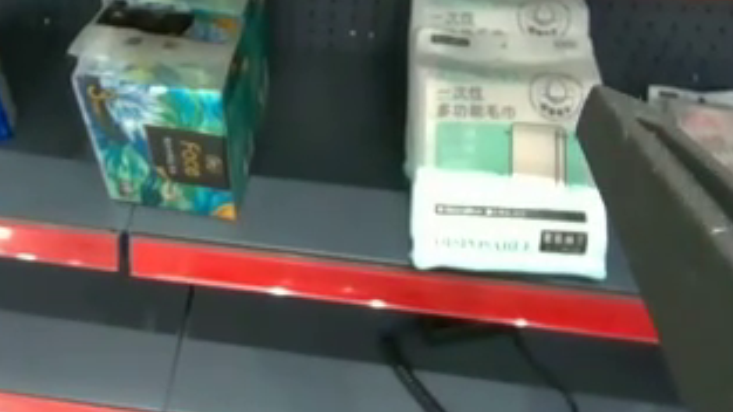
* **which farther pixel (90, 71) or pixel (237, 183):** pixel (237, 183)
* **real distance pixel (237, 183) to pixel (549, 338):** 0.56 meters
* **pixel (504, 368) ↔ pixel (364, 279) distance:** 0.42 meters
